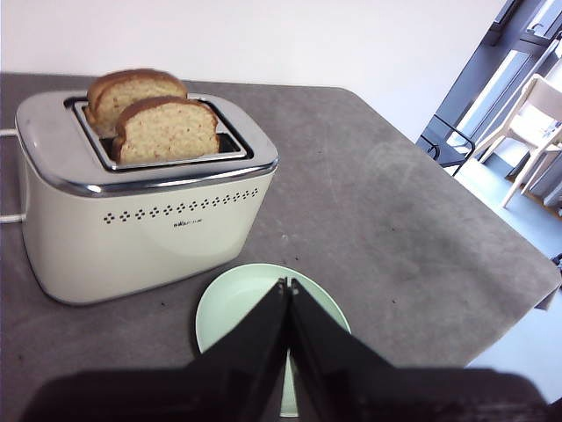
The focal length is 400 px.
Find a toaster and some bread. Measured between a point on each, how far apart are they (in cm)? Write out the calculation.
Toaster: at (111, 230), depth ≈ 36.7 cm
Bread: at (114, 91), depth ≈ 38.8 cm
Difference in the image plane ≈ 13.4 cm
Depth difference = 38.8 − 36.7 = 2.1 cm
Total distance = √(difference in the image plane² + depth difference²) = √(13.4² + 2.1²) = 13.6 cm
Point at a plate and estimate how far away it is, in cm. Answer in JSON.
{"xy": [237, 290], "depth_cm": 51.9}
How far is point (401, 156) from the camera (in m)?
1.046
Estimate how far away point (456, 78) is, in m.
1.683
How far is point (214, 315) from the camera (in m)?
0.483
